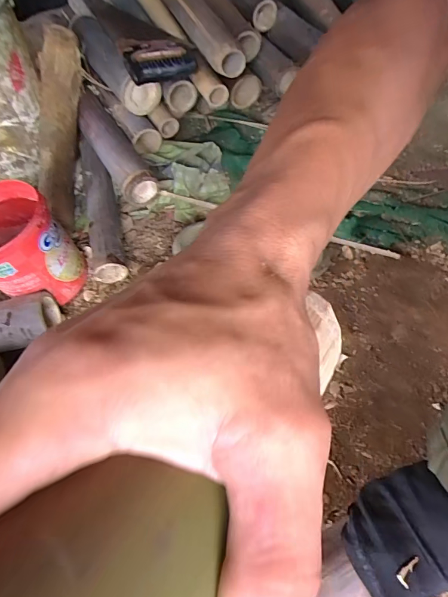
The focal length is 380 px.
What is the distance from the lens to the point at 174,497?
0.092 meters

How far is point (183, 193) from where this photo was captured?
2.264 feet

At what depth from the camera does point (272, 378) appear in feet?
0.319

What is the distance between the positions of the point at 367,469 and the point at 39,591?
473 mm

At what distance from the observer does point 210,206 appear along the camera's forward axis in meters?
0.684

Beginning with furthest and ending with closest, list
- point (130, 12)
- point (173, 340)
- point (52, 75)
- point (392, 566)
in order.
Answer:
point (130, 12)
point (52, 75)
point (392, 566)
point (173, 340)

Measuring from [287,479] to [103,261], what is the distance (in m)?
0.548

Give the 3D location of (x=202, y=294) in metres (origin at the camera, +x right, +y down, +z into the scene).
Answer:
(-0.006, -0.001, 0.107)

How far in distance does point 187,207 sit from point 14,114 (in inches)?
13.08

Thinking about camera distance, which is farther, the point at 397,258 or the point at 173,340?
the point at 397,258

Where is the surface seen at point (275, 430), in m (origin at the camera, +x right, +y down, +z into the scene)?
(0.012, 0.031, 0.091)

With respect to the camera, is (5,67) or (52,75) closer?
(5,67)

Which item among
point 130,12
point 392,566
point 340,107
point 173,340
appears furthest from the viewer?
point 130,12

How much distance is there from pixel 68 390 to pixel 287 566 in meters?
0.061

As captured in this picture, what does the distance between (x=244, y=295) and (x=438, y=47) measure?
0.207 meters

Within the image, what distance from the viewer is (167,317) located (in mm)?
98

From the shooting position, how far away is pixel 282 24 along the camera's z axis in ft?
2.405

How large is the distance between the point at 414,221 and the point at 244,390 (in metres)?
0.654

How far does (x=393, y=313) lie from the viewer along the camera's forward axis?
0.570 meters

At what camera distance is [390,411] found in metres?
0.496

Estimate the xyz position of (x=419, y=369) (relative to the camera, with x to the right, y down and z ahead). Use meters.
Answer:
(0.267, 0.097, 0.522)

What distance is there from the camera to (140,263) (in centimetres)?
65.2

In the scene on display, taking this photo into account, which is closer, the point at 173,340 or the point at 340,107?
the point at 173,340
